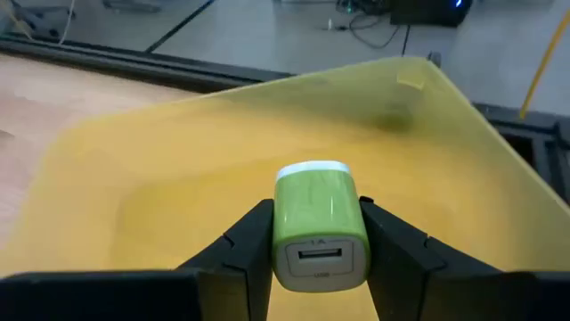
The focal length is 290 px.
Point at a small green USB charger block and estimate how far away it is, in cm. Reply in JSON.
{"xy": [318, 222], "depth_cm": 8.1}
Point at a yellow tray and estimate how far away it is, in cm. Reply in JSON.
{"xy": [134, 169], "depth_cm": 22.4}
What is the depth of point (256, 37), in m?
2.10
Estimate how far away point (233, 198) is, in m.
0.22
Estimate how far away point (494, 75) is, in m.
1.56
